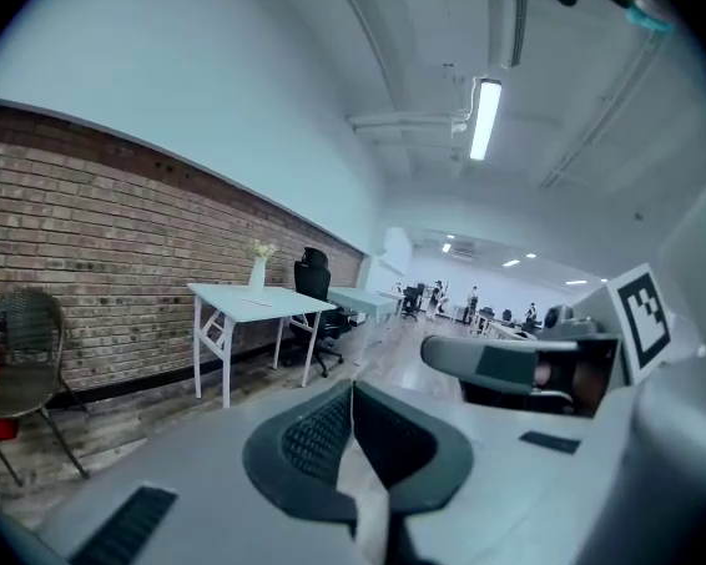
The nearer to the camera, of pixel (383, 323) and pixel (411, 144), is pixel (411, 144).
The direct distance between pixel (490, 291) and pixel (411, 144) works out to 4.73 m.
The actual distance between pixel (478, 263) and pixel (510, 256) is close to 1.05 m.
